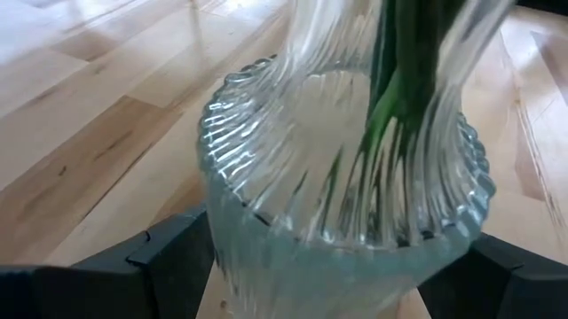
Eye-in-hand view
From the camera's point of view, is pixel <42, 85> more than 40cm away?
no
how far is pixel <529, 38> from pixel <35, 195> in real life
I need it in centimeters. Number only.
47.1
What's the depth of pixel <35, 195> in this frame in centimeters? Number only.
13.4
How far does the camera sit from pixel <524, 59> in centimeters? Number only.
28.9
